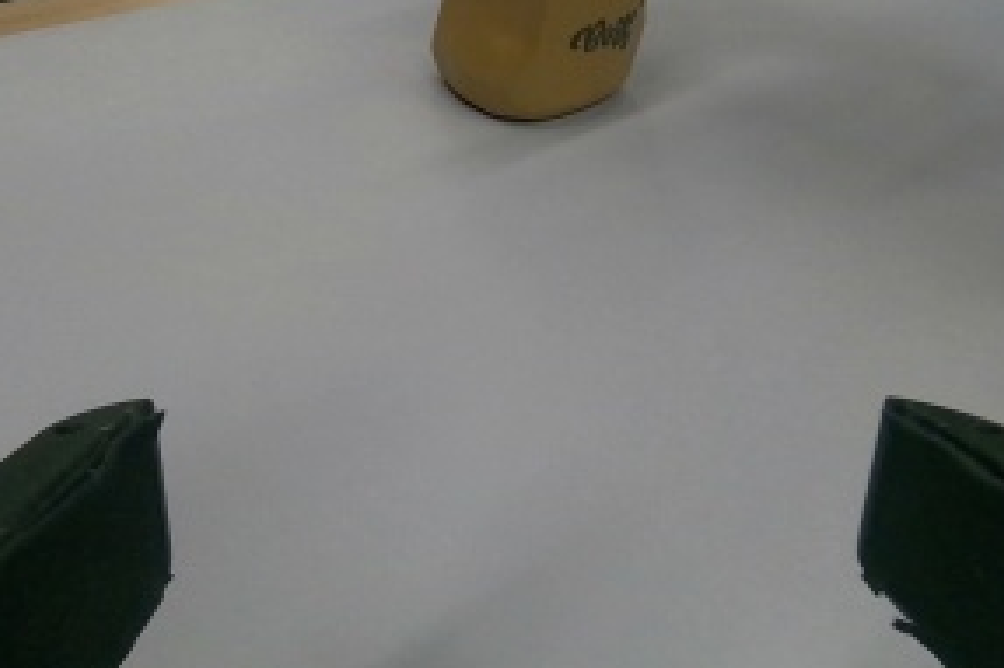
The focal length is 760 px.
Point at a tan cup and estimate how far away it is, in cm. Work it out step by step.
Pixel: (540, 36)
Opposite edges: (432, 43), (638, 43)
Span in the image = 638 − 432 = 206 px
Physical span ≈ 8.2 cm
Distance from the camera = focal length × physical span / span in the image = 760 × 8.2 / 206 = 30.3 cm
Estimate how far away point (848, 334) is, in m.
0.23
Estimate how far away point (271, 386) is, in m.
0.20
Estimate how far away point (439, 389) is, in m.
0.20
